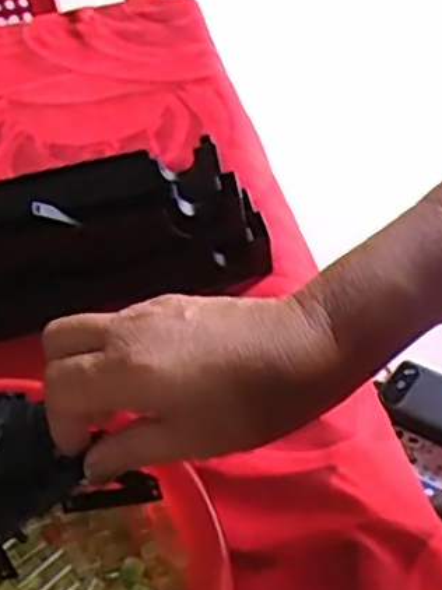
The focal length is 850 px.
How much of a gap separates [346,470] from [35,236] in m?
0.216

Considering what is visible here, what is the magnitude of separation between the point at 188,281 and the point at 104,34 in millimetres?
325

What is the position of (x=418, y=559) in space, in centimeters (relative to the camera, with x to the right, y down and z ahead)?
(9.3, 12.5, 38.7)

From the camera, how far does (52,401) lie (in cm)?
37.3

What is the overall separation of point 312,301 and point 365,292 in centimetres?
2.3

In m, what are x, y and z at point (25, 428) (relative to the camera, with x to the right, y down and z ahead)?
(-0.096, 0.066, 0.420)

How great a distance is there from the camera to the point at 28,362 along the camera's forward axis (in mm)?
518

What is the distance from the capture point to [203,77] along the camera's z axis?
27.11 inches

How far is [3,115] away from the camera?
2.244ft

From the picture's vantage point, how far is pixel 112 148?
0.634 m

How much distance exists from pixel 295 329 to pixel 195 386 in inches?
1.95

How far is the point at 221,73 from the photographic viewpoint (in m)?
0.684

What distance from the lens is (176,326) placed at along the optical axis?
36.0 cm

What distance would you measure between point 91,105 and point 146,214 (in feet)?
0.715

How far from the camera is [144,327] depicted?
14.11 inches

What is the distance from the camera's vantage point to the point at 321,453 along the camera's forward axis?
42.2cm

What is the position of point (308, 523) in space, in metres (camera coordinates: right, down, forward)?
(0.042, 0.109, 0.395)
